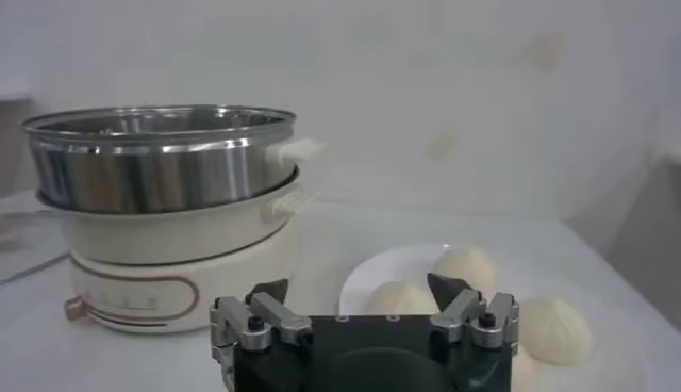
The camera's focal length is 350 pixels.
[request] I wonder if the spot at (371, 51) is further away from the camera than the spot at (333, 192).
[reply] Nope.
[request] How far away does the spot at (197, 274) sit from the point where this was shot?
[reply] 0.337 m.
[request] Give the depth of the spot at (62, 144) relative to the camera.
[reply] 0.285 m.
